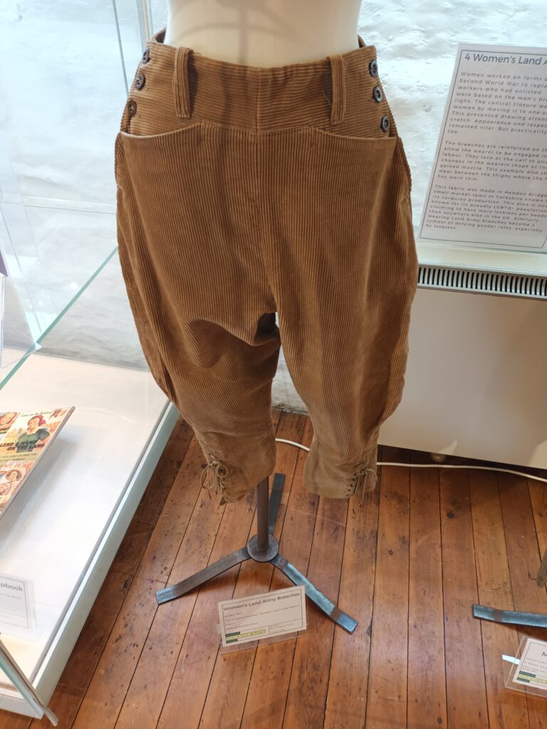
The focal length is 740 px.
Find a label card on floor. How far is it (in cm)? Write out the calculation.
Position in the image: (263, 615)
Edge pixels: (220, 626), (305, 604)
Size in pixels = √((305 - 220)² + (626 - 604)²) = 88 px
Real size ≈ 19.8 cm
Distance from the camera = focal length · real size / size in pixels = 740 · 19.8 / 88 = 166.5 cm
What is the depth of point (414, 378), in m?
1.879
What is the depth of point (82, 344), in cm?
221.2
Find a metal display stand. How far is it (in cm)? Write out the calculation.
Position in the image: (263, 553)
Edge pixels: (159, 589), (356, 620)
Size in pixels = √((356 - 159)² + (620 - 589)²) = 199 px
Real size ≈ 49.3 cm
Distance from the camera = focal length · real size / size in pixels = 740 · 49.3 / 199 = 183.3 cm
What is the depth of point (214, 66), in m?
0.966
